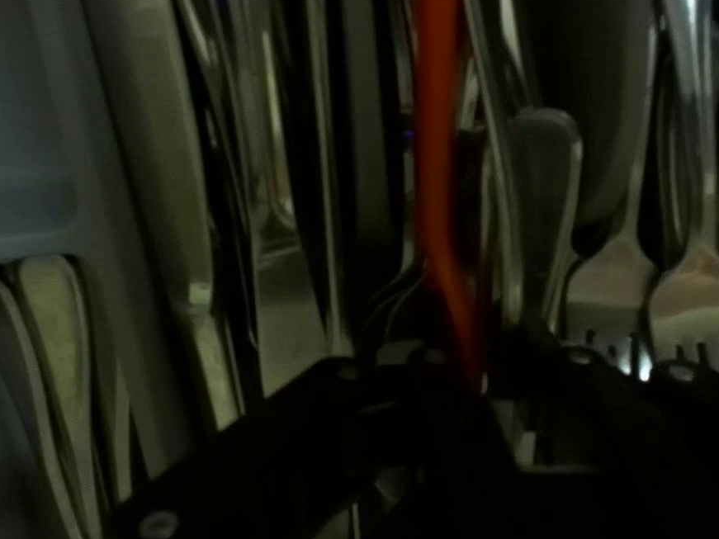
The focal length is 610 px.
(1) Tell me the distance between the camera and the blue-grey cutlery tray at column 111, row 241. Answer in inches.
Solution: Approximately 5.6 inches
(2) If I'm looking through this camera, how far away is the spot at column 238, row 207, in inches?
Solution: Approximately 5.9 inches
(3) Between the orange-red utensil at column 437, row 132 and the blue-grey cutlery tray at column 111, row 241, how far is it, in inches?
Solution: Approximately 3.2 inches
